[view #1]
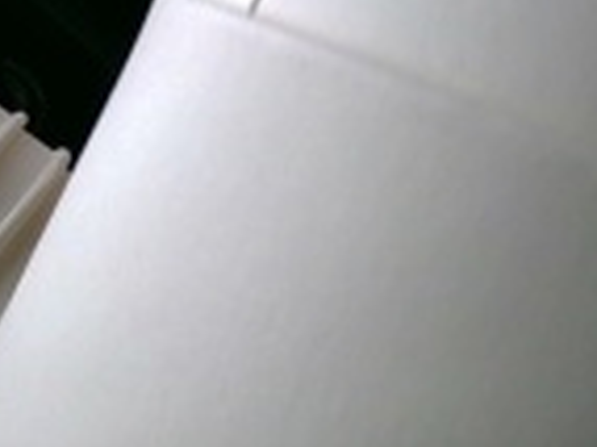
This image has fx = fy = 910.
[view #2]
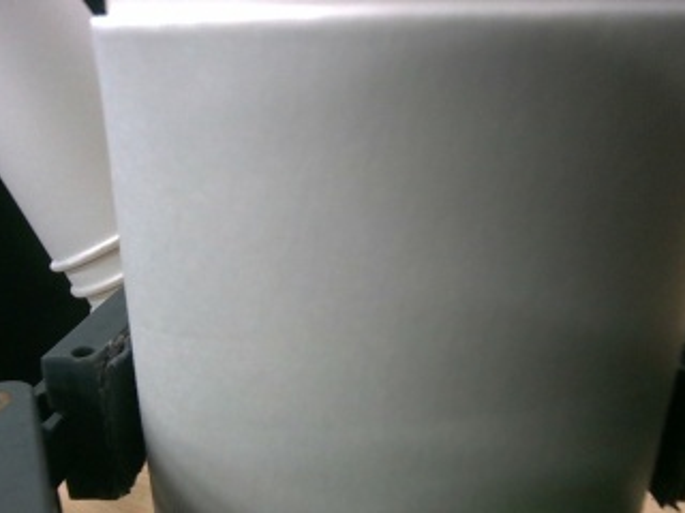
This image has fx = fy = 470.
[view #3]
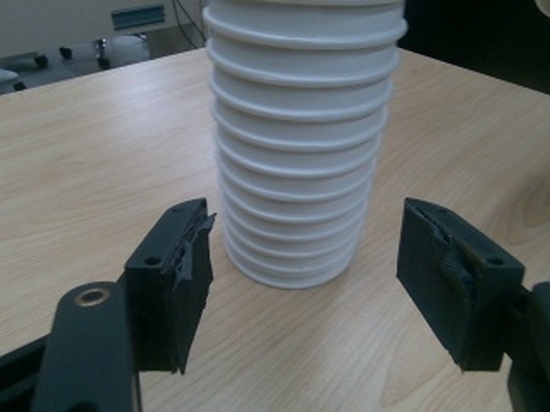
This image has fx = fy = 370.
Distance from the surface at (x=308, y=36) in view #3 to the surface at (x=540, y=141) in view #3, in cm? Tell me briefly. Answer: Around 34.7 cm, point to point.
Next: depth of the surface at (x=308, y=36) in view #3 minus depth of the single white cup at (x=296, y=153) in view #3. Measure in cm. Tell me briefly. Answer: My estimate is -3.0 cm.
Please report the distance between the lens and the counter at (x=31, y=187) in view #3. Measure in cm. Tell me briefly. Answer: Somewhere near 28.6 cm.
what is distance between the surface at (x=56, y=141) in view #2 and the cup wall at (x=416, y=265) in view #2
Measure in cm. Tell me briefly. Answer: I get 18.6 cm.
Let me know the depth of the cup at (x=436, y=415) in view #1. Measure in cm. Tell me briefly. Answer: I'd say 5.3 cm.
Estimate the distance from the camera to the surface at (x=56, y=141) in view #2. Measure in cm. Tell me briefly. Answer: Around 18.0 cm.
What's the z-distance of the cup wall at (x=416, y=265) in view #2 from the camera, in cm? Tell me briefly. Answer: Roughly 4.6 cm.
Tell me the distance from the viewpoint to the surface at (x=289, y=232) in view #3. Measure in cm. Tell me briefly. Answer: Roughly 19.2 cm from the viewpoint.
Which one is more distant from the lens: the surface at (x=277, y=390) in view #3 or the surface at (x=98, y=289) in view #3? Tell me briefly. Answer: The surface at (x=277, y=390) in view #3.
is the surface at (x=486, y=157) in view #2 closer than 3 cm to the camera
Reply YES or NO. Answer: NO
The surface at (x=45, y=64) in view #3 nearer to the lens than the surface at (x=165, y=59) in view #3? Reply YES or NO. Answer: NO
